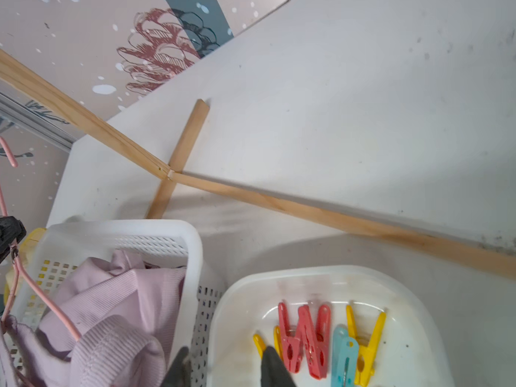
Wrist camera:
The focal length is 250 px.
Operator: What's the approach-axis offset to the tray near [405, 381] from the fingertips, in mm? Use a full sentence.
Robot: The tray near [405, 381] lies ahead of the gripper tips, along the gripper axis, by 55 mm.
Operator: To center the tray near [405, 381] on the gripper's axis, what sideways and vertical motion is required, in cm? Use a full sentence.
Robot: The in-plane displacement from the gripper axis to the tray near [405, 381] amounts to 13.6 cm to the right and 9.9 cm down.
